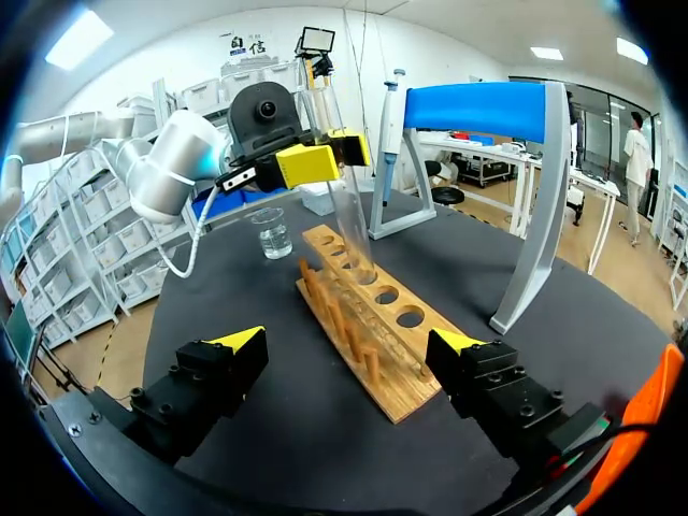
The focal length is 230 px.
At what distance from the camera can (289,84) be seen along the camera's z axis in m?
1.403

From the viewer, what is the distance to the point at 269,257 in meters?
0.425

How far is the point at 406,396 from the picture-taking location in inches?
6.52

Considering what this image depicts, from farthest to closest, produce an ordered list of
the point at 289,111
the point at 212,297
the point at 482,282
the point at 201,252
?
the point at 201,252, the point at 212,297, the point at 482,282, the point at 289,111

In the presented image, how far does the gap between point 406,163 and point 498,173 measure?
1.560 metres

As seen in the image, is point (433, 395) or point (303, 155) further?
point (433, 395)

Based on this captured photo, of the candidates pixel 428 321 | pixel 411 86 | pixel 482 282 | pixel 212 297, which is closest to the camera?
pixel 428 321

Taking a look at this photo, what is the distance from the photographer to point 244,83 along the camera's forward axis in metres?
1.247

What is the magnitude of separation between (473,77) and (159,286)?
5.417 metres

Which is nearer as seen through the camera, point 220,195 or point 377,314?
point 377,314

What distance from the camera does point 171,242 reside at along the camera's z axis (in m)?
1.686

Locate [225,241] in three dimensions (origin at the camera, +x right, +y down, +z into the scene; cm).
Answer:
(-33.0, -2.6, 54.3)

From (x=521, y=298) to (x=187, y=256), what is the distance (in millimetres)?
704

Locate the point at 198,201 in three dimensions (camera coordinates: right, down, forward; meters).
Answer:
(-1.215, -0.400, 1.514)

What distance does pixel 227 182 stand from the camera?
0.169 meters

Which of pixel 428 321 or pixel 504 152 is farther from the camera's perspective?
pixel 504 152

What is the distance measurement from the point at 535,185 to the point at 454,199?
103.97 inches

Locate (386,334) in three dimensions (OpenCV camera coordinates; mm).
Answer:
(41, 90, 230)

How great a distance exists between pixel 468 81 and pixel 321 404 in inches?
179.82

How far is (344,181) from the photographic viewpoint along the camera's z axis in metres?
0.153

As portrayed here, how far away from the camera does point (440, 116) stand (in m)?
0.245

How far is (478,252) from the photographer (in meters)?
0.344

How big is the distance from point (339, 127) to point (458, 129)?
18.7cm
